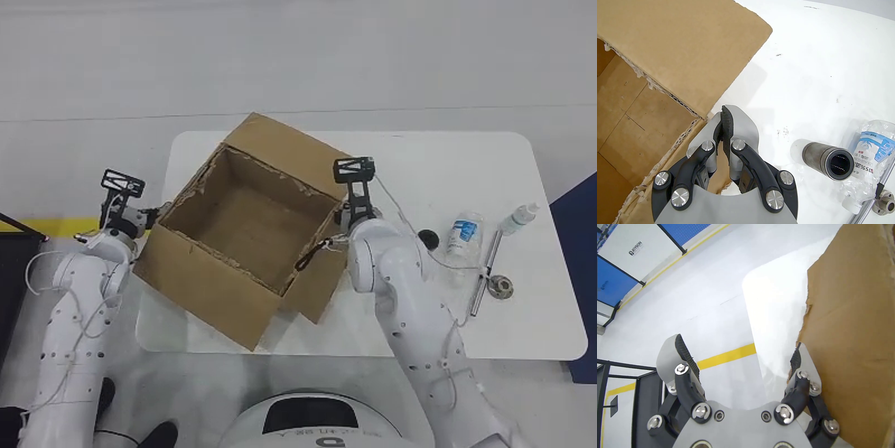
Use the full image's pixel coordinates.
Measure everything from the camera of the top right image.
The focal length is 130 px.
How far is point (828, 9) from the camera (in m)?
0.300
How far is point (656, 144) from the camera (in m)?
0.274
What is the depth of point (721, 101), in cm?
28.4
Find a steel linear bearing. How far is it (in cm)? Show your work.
Position in the image: (822, 159)
Edge pixels: (823, 174), (832, 146)
Apparent size = sqrt((832 - 823)^2 + (174 - 146)^2) = 29 px
Real size ≈ 4.8 cm
Distance = focal length * real size / apparent size = 130 * 4.8 / 29 = 21.5 cm
